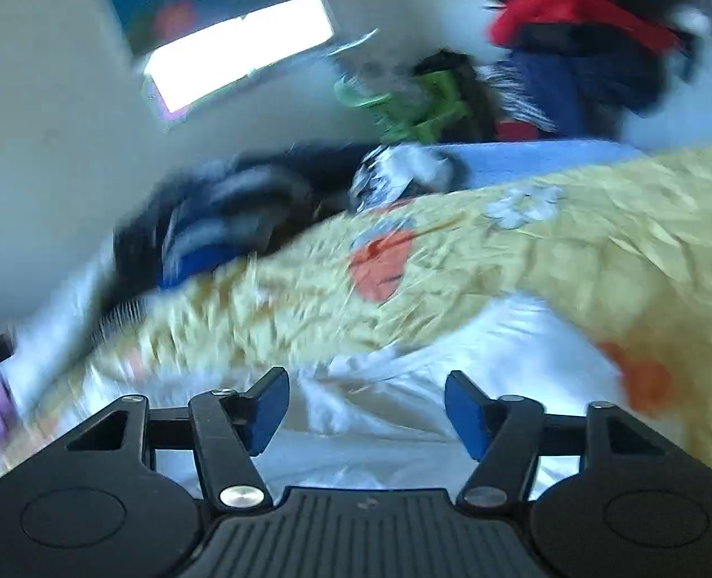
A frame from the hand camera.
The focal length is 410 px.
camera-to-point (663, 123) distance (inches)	38.1
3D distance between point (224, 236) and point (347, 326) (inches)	12.4
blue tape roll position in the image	Not visible.
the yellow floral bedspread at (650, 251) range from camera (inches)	11.2
